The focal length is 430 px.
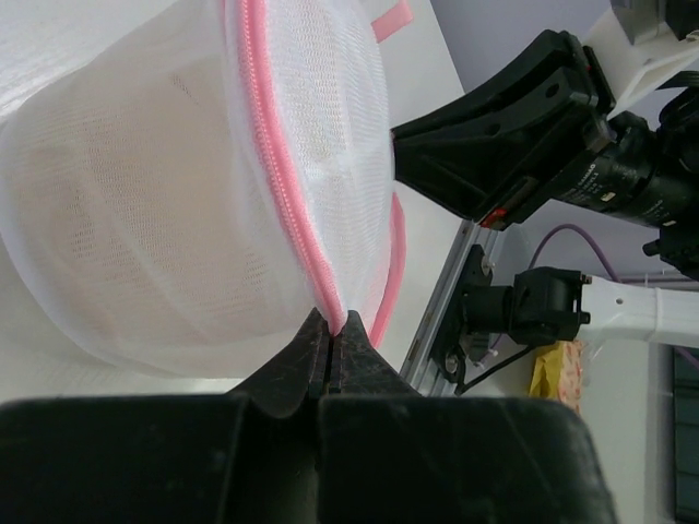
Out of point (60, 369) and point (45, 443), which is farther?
point (60, 369)

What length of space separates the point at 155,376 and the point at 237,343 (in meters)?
0.11

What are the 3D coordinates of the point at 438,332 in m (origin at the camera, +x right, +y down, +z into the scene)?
(0.104, 0.078, 0.520)

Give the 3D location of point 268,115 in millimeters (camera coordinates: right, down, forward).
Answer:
(-20, -36, 99)

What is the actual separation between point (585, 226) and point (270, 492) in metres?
0.81

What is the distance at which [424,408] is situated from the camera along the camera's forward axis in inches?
1.30

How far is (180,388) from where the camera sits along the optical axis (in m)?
0.26

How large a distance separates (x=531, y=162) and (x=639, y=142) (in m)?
0.07

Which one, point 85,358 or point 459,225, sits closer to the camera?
point 85,358

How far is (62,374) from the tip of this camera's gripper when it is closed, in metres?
0.16

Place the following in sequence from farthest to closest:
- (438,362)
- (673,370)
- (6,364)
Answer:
(673,370), (438,362), (6,364)

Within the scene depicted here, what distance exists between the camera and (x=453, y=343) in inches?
21.37

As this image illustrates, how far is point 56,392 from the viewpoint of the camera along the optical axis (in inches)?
8.35

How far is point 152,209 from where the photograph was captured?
152 mm

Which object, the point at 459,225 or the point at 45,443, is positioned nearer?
the point at 45,443

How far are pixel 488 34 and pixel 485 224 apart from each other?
45.7 centimetres

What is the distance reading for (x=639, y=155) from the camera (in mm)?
242

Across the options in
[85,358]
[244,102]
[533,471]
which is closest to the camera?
[533,471]

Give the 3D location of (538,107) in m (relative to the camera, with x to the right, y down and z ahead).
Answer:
(0.094, -0.081, 0.214)

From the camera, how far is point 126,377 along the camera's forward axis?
0.24 m

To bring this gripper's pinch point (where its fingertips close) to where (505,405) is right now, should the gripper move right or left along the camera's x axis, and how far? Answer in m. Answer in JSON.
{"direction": "right", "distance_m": 0.018}

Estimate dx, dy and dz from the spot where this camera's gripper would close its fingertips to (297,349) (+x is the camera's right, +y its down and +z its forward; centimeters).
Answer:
(-0.7, 0.3, -4.9)

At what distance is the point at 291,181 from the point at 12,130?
0.17m

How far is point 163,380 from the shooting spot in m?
0.26

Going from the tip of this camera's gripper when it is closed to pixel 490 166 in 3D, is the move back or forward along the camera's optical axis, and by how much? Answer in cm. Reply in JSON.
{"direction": "forward", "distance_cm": 9.6}

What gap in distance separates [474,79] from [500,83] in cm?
45.7

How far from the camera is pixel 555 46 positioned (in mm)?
218
